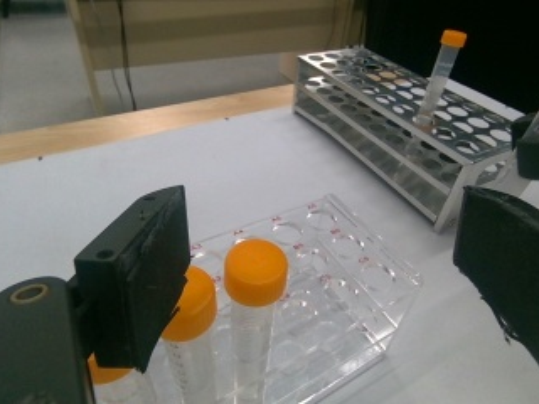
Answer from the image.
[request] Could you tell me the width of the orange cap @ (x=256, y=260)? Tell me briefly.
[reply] From the image, the width of the orange cap @ (x=256, y=260) is estimated at 1.9 centimetres.
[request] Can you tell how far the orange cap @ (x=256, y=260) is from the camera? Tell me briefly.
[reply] In this image, the depth of the orange cap @ (x=256, y=260) is roughly 11.8 centimetres.
